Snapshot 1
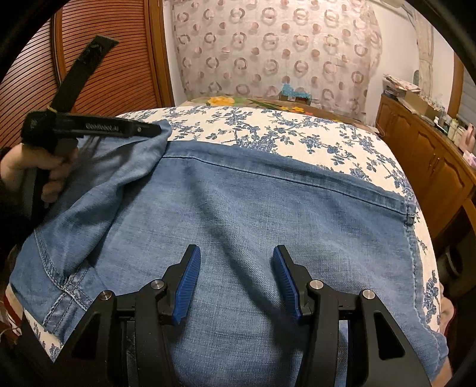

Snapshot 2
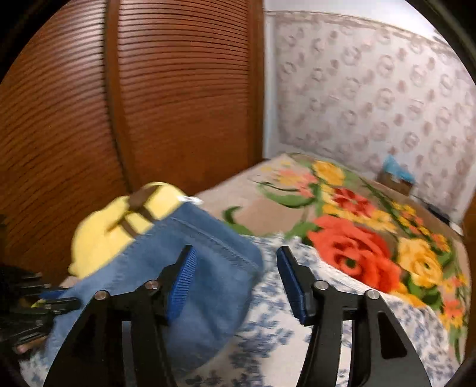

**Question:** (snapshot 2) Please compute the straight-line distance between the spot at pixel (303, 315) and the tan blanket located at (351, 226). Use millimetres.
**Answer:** 608 mm.

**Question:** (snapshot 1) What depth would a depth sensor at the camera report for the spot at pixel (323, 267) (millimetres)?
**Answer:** 117 mm.

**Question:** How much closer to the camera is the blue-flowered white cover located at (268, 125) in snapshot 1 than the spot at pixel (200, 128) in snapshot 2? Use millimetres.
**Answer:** 357 mm.

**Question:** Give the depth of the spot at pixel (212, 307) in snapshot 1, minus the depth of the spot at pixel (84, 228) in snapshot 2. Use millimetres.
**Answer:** -163 mm.

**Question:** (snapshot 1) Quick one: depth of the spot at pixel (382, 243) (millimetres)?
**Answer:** 129 mm.

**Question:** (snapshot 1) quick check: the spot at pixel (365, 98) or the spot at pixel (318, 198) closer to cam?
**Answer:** The spot at pixel (318, 198).

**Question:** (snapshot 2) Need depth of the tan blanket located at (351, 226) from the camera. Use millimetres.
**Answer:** 547 mm.

